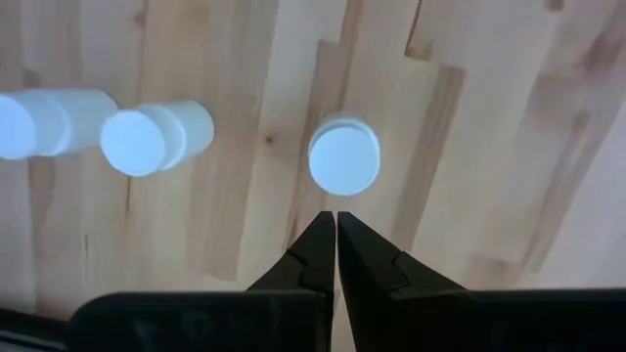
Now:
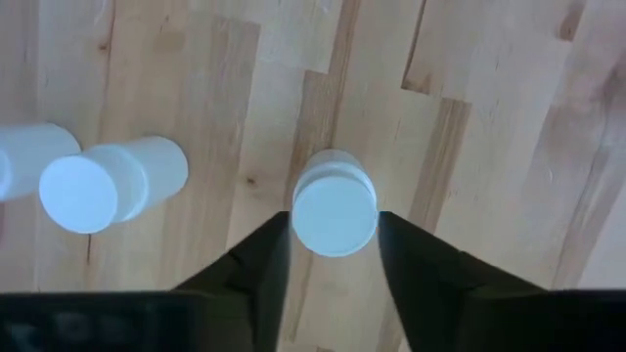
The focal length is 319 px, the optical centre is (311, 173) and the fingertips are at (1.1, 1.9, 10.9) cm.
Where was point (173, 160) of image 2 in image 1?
[201, 120]
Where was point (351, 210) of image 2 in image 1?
[359, 155]
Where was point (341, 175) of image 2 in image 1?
[350, 127]
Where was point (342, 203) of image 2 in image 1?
[352, 149]
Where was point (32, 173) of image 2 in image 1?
[86, 130]
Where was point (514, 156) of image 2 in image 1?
[504, 119]
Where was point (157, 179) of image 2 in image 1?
[191, 135]
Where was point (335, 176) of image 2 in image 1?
[345, 127]
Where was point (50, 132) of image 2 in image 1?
[96, 96]
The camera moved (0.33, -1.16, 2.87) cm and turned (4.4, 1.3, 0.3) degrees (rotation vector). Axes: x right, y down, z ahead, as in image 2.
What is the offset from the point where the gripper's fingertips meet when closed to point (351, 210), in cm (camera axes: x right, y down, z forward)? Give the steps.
In image 1: (359, 155)
Lens distortion: small
Corrected for the turn = (359, 155) rotated by (-4.4, -1.3, -0.3) degrees = (352, 179)
Shift in y = 179 - 210 = -31 px
Pixels from centre = 179 - 173 = 6 px
Depth = (focal length × move down - pixels from centre × move ahead) / shift = (319 × (-1.16) - 6 × 2.87) / (-31) = (-370.04 - 17.22) / (-31) = -387.26 / (-31) = 12.5 cm
Right of the camera = (x - centre x) × depth / focal length = (351 - 311) × 12.5 / 319 = 1.6 cm
Down from the camera = (y - centre y) × depth / focal length = (210 - 173) × 12.5 / 319 = 1.4 cm
Offset = (right, down, depth) - fingertips = (1.6, 1.4, 12.5) - (1.1, 1.9, 10.9) = (0.5, -0.5, 1.6) cm
Between the fingers? no
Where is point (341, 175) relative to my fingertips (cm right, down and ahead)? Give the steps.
In image 1: (350, 127)
Lens distortion: small
Corrected for the turn = (350, 127) rotated by (-4.4, -1.3, -0.3) degrees = (342, 152)
Shift in y = 152 - 175 = -23 px
Pixels from centre = 152 - 173 = -21 px
Depth = (focal length × move down - pixels from centre × move ahead) / shift = (319 × (-1.16) - (-21) × 2.87) / (-23) = (-370.04 - (-60.27)) / (-23) = -309.77 / (-23) = 13.5 cm
Right of the camera = (x - centre x) × depth / focal length = (341 - 311) × 13.5 / 319 = 1.3 cm
Down from the camera = (y - centre y) × depth / focal length = (175 - 173) × 13.5 / 319 = 0.1 cm
Offset = (right, down, depth) - fingertips = (1.3, 0.1, 13.5) - (1.1, 1.9, 10.9) = (0.2, -1.8, 2.6) cm
Between the fingers? no
